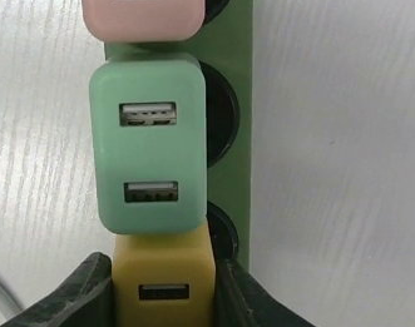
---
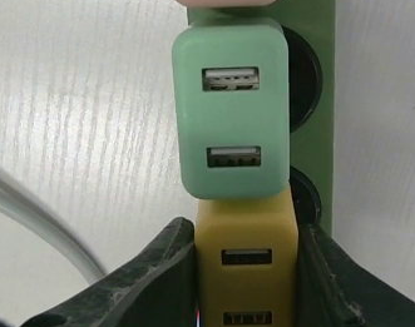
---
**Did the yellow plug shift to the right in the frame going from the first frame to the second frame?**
yes

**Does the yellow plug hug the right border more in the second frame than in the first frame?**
yes

